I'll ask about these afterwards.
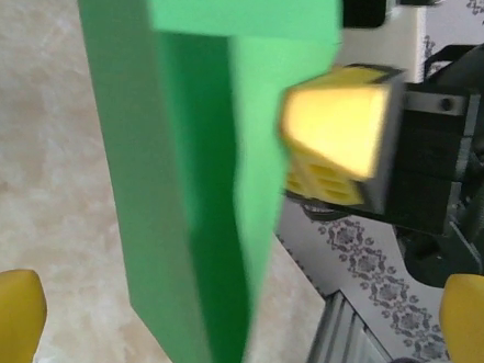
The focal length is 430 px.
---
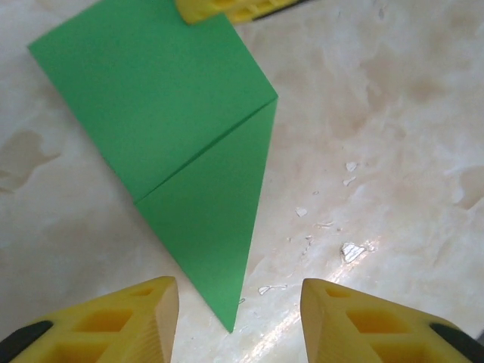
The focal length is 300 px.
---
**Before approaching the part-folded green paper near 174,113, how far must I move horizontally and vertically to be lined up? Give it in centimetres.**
3.5 left, then 3.6 up

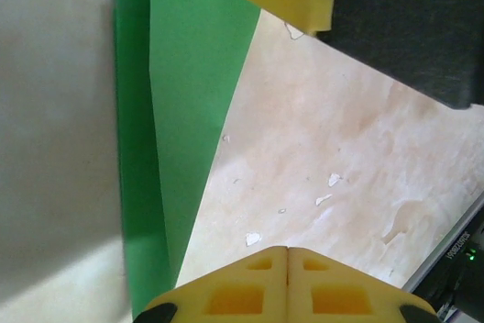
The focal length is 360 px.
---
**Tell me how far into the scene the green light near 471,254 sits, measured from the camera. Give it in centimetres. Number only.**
33.9

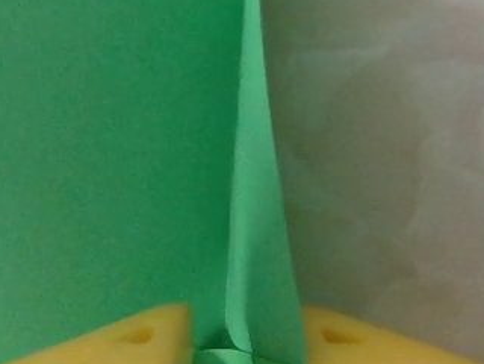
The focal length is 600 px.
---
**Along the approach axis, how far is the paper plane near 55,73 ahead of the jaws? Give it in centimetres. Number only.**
2.0

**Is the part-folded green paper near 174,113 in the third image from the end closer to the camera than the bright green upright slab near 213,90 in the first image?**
No

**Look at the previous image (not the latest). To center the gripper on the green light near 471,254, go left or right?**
right

